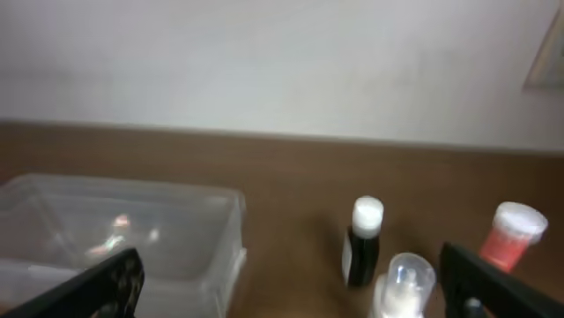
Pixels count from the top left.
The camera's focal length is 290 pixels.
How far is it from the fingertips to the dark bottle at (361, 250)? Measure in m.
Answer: 0.239 metres from the fingertips.
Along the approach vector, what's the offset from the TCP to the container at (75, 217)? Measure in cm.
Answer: Approx. 26.0 centimetres.
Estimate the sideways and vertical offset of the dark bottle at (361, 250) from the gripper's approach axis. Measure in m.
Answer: Move 0.088 metres to the right and 0.147 metres down.
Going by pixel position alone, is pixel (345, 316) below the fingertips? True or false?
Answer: True.
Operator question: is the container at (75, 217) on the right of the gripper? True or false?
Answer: False
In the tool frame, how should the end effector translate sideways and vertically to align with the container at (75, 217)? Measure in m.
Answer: In gripper coordinates, pointing the fingers straight at the container at (75, 217) calls for a shift of 0.295 metres to the left and 0.175 metres down.
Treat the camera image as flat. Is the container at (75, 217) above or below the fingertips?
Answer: In the camera image, the container at (75, 217) is above the fingertips.
